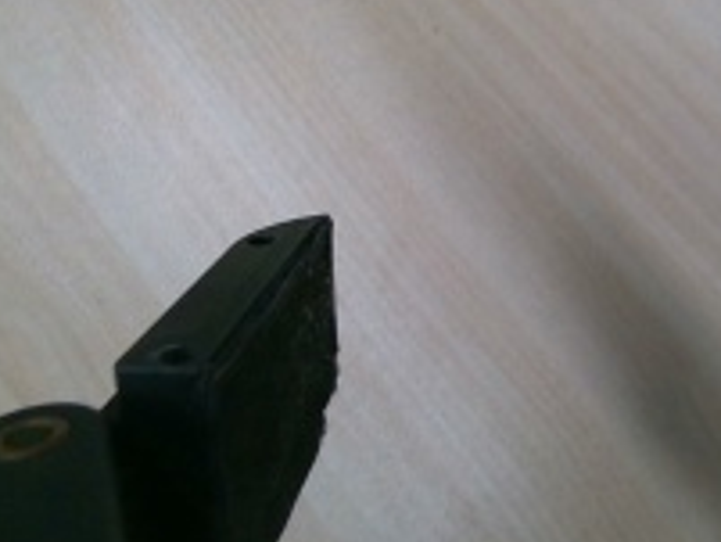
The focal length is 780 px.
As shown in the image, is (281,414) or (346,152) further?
(346,152)

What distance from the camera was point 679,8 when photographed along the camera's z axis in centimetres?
14.3

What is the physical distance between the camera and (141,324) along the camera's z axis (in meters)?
0.181

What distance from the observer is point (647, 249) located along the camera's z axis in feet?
0.484

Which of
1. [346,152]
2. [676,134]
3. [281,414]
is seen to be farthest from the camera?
[346,152]

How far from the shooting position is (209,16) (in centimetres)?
17.4

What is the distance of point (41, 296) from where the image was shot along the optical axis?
18.8 cm

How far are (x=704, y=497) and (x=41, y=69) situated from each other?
0.168m

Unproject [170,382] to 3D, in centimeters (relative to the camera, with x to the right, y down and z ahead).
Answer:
(-1.5, 0.9, 7.0)

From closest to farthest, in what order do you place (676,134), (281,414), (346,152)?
(281,414) → (676,134) → (346,152)

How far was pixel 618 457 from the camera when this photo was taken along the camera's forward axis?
0.151 meters

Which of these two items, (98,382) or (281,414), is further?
(98,382)

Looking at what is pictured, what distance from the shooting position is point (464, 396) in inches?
6.31

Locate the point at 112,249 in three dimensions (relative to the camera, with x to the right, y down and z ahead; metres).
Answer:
(-0.052, -0.005, 0.183)

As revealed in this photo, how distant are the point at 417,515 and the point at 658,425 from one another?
52 mm

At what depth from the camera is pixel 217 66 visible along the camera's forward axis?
0.570ft

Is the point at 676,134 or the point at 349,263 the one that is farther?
the point at 349,263

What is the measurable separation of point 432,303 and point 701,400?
0.187 ft

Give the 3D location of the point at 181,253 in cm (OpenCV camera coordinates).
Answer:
(-3.7, -0.4, 17.8)

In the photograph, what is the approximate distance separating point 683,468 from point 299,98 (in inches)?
4.29

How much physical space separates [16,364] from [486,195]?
0.111m

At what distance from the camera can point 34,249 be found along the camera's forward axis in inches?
7.42

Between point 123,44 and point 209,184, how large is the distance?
0.121 ft
